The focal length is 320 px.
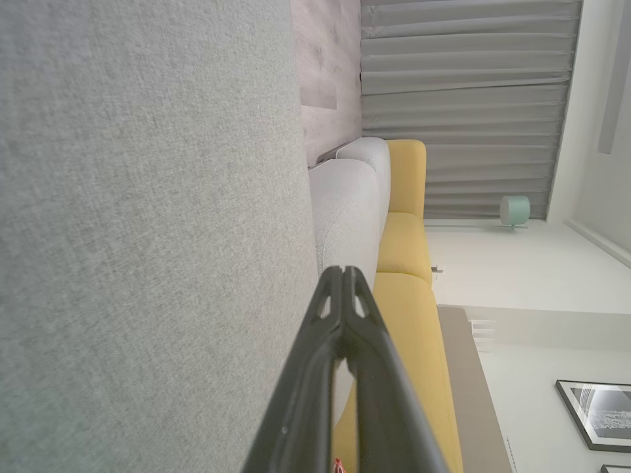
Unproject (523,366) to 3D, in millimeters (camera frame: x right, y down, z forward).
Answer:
(1232, 771, 1771)

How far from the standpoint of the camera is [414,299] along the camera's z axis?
1496 mm

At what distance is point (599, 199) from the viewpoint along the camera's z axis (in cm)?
284.0

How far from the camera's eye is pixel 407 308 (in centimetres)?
142.1

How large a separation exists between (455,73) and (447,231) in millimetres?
1570

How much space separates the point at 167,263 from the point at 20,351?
2.50 inches

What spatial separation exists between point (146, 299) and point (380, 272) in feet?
5.549

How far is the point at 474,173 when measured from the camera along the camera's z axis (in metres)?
3.429

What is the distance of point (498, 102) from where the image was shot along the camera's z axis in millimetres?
3140

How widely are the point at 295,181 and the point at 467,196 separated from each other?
366.8cm

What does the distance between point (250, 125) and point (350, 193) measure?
780mm

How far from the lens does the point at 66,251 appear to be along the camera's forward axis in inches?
4.38

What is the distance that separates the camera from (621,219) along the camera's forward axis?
2518 millimetres

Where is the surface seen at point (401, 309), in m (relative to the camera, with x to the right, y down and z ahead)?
(0.385, 0.330, 1.412)

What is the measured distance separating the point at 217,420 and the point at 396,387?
0.554 ft

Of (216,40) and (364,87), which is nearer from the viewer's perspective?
(216,40)

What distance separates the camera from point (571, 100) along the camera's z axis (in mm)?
2917

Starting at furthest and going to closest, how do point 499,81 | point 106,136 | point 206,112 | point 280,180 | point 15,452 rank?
point 499,81 > point 280,180 > point 206,112 > point 106,136 > point 15,452

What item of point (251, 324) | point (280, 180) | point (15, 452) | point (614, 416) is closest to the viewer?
point (15, 452)

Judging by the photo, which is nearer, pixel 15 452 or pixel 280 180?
pixel 15 452

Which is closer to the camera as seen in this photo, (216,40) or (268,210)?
(216,40)

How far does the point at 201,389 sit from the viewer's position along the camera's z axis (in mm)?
176

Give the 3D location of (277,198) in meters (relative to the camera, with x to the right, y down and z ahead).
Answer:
(-0.031, -0.032, 0.273)
